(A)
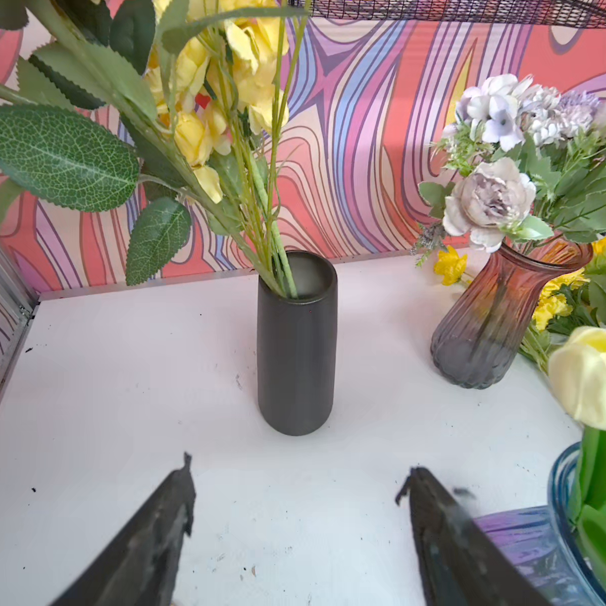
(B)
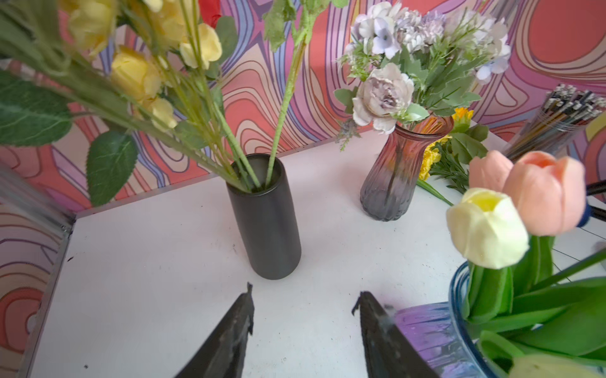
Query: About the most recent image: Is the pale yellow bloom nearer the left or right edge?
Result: left
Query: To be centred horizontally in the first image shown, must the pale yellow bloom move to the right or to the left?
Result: left
